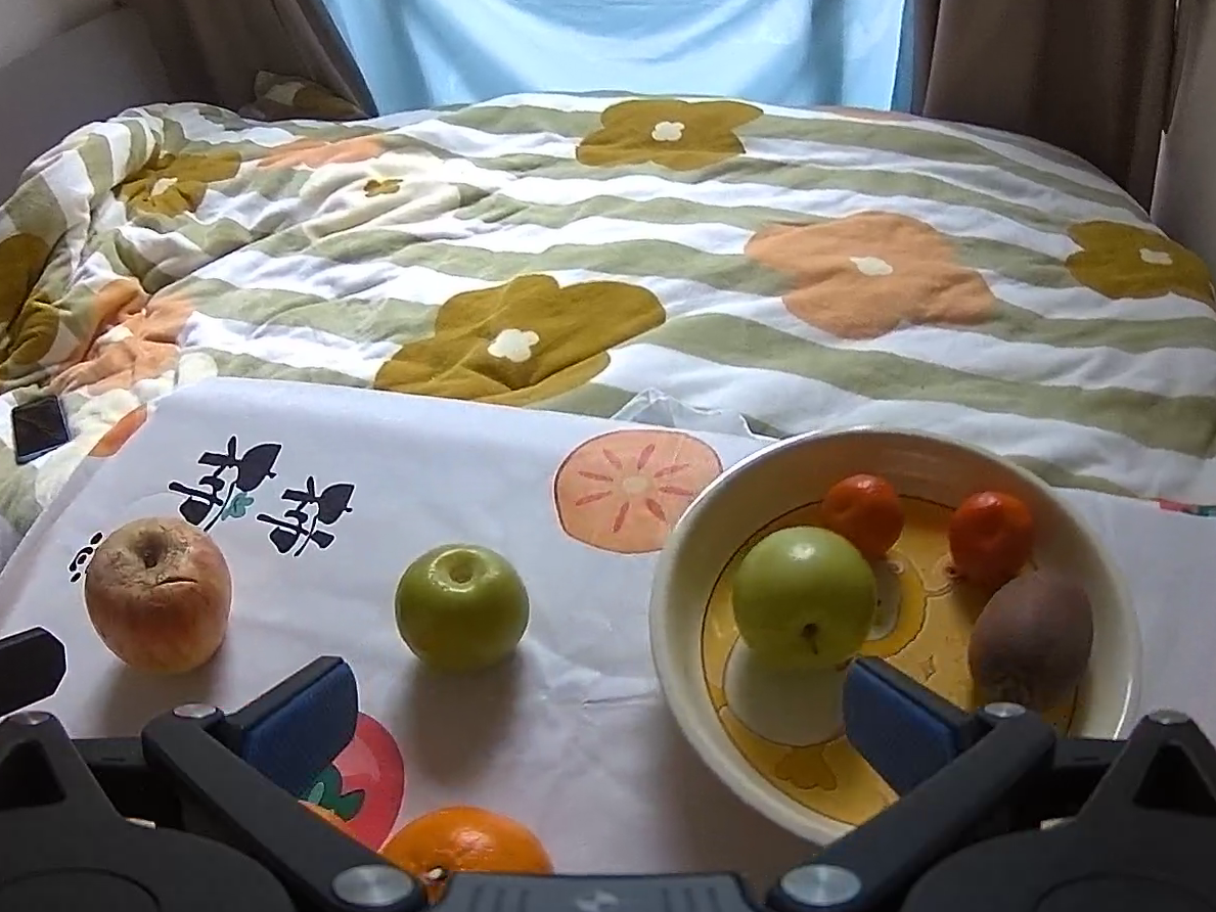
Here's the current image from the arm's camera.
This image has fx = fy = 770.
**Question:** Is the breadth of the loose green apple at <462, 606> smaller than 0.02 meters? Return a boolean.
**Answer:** False

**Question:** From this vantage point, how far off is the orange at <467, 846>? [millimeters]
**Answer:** The depth is 215 millimeters.

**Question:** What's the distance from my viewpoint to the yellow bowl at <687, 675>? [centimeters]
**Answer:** About 27.9 centimeters.

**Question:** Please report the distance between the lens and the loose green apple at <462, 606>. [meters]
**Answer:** I'd estimate 0.285 meters.

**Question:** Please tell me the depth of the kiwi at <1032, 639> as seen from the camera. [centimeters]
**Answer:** Roughly 24.9 centimeters from the viewpoint.

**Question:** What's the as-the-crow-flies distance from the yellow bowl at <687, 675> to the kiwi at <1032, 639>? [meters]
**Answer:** They're about 0.134 meters apart.

